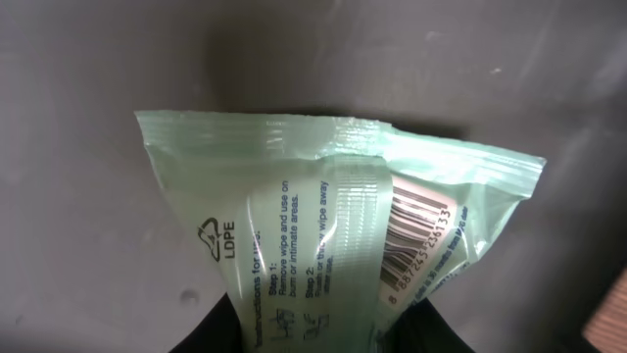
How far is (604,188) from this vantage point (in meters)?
0.097

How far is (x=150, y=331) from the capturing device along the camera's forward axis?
0.392 ft

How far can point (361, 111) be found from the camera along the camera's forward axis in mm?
95

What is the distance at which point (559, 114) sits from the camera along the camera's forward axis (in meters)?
0.093

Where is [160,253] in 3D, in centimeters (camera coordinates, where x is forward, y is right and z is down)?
(11.0, -5.4, 2.6)

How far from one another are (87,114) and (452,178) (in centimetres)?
10.9

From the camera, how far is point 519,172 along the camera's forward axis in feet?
0.288

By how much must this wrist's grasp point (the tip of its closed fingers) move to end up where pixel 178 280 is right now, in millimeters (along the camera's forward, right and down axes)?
(18, -48, 3)

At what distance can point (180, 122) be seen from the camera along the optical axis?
0.282 feet

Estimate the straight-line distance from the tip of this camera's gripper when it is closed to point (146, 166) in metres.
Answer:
0.065

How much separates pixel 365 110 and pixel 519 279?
0.258 feet

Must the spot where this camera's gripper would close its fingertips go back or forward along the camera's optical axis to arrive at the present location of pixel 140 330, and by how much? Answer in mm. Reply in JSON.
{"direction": "forward", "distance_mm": 24}

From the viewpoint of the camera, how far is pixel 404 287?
0.069m

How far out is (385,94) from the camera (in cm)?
9.3

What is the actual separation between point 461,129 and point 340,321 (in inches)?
2.58

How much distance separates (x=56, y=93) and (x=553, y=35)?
145mm

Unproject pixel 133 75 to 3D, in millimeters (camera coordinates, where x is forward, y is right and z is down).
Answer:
(92, -53, -30)

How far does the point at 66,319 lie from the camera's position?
0.118 meters

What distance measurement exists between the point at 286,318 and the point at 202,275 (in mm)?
57

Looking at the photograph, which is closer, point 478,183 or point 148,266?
point 478,183

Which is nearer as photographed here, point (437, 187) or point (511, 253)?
point (437, 187)

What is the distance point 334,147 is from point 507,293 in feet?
0.270

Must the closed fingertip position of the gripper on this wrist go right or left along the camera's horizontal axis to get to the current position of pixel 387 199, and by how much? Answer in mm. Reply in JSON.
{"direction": "right", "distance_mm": 18}

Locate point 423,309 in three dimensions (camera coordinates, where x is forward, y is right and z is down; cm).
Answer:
(6.7, 2.3, 2.8)

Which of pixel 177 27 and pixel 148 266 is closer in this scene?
pixel 177 27
